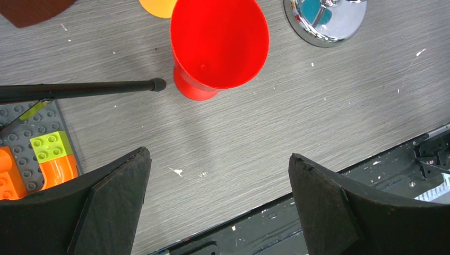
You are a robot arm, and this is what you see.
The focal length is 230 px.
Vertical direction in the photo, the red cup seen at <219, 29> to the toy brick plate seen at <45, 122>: down.
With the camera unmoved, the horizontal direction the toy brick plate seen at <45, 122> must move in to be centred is right.
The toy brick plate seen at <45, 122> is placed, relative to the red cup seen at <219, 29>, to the left in this shot.
